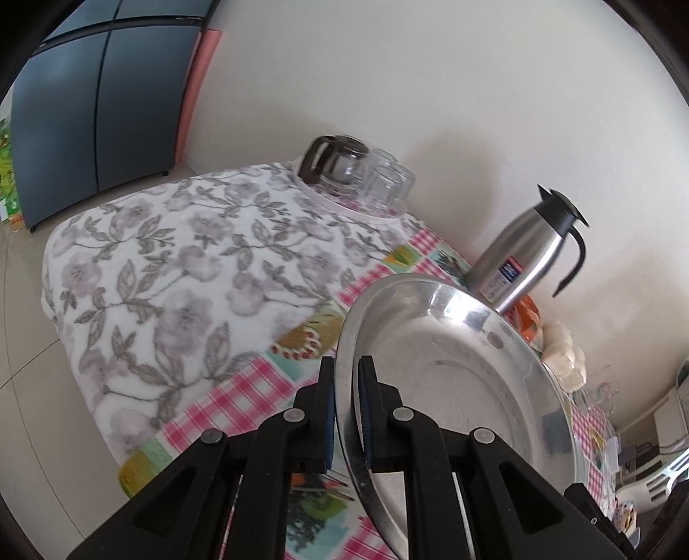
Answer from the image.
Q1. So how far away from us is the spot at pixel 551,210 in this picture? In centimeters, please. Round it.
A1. 34 cm.

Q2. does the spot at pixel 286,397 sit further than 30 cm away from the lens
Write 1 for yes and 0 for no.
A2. 0

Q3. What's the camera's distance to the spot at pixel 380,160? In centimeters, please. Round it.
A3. 52 cm.

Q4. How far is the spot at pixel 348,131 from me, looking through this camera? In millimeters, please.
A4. 633 mm.

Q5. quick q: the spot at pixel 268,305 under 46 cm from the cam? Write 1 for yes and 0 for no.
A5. 1

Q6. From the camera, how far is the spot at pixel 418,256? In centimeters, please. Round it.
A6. 48 cm.

